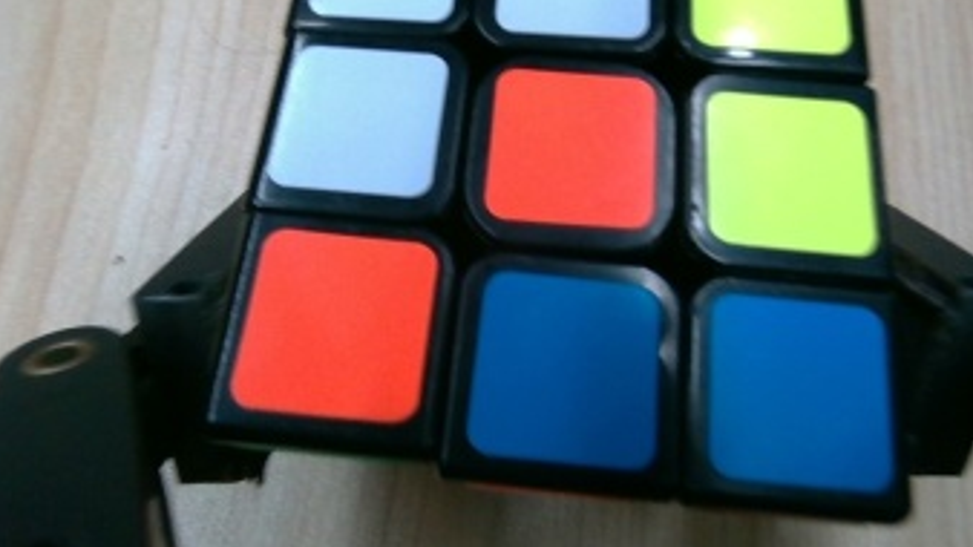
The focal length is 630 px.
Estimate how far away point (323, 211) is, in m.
0.06
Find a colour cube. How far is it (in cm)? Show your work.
Location: (559, 303)
Opposite edges: (257, 165), (885, 222)
Size in the image = sqrt((885 - 257)^2 + (222 - 165)^2) = 631 px
Real size ≈ 6.2 cm
Depth = focal length * real size / size in the image = 630 * 6.2 / 631 = 6.2 cm
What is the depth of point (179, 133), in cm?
12.0
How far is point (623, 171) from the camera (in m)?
0.06
